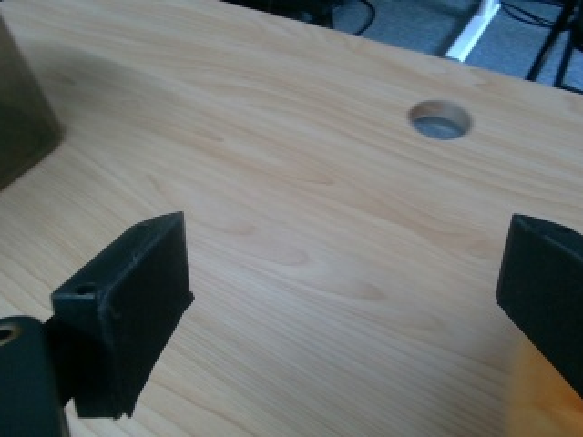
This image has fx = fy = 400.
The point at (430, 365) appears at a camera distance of 0.20 m.
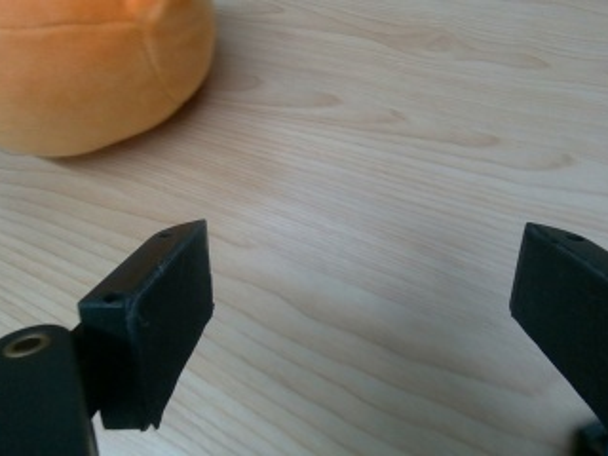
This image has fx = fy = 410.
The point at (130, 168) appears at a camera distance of 0.23 m.
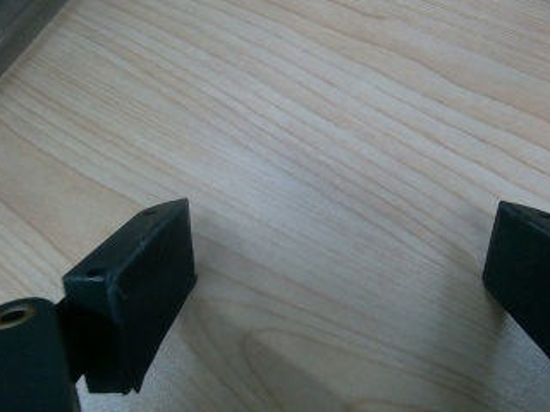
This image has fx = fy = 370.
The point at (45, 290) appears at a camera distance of 0.10 m.
